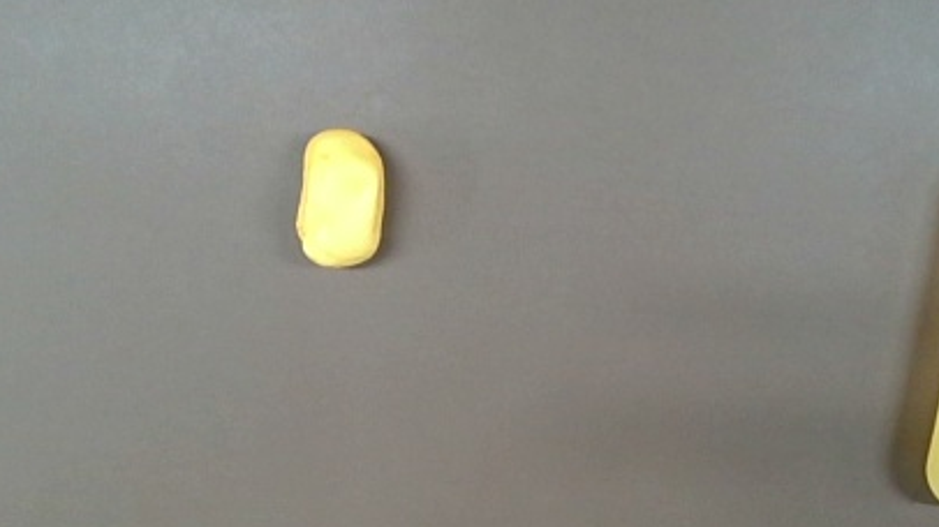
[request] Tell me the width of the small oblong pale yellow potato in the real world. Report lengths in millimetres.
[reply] 55mm
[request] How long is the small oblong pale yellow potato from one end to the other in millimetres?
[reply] 92mm
